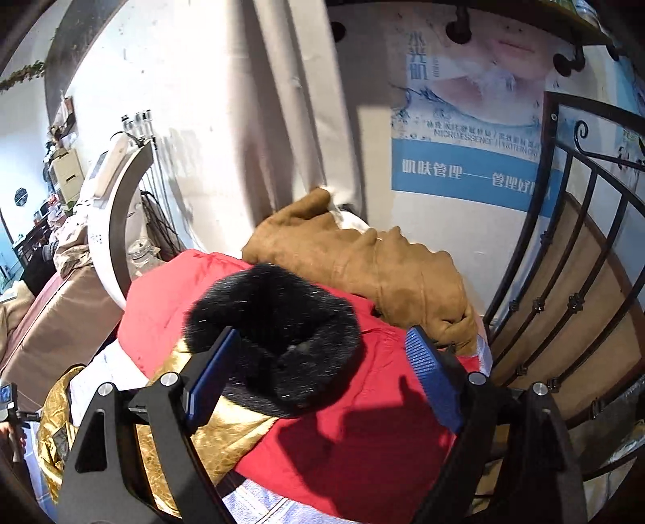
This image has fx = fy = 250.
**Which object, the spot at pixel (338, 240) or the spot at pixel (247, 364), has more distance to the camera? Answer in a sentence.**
It would be the spot at pixel (338, 240).

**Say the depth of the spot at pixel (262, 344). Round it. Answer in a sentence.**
I'd estimate 15 cm.

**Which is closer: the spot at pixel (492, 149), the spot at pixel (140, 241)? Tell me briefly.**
Looks like the spot at pixel (492, 149).

